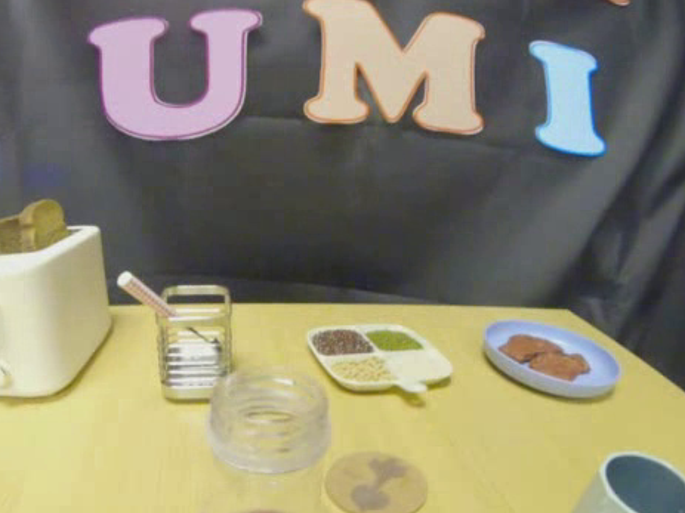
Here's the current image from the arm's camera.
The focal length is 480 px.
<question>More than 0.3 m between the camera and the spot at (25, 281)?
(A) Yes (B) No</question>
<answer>A</answer>
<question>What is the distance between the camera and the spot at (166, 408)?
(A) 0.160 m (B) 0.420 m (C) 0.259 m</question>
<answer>B</answer>
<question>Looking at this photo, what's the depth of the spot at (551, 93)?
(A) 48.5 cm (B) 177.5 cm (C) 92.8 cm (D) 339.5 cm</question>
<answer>C</answer>
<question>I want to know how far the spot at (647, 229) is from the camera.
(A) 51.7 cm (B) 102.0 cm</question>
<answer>B</answer>
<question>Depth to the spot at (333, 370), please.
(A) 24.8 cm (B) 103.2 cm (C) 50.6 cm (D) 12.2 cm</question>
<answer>C</answer>
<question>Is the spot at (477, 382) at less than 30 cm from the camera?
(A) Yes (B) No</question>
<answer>B</answer>
